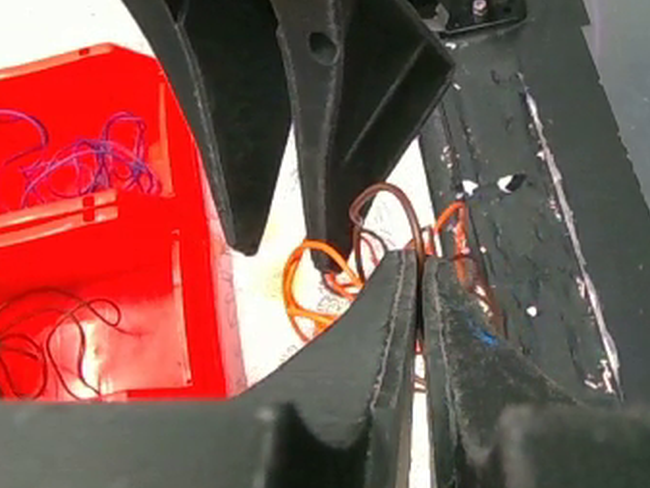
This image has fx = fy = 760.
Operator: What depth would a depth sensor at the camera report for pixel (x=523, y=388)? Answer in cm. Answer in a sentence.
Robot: I'd estimate 8.3 cm.
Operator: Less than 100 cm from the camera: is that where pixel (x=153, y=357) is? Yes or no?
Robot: yes
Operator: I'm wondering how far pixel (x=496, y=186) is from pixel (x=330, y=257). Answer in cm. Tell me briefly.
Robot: Estimated: 30.4 cm.
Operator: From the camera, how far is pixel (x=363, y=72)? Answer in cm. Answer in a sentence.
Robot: It's about 22.2 cm away.
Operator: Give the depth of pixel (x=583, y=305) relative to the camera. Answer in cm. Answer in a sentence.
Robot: The camera is 47.3 cm from pixel (x=583, y=305).
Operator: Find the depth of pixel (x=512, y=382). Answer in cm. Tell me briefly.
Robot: 8.5 cm or so.
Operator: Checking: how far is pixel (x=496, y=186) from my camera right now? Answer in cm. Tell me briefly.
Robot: 51.4 cm, roughly.
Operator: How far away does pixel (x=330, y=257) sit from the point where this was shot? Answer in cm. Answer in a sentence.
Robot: It's 23.6 cm away.
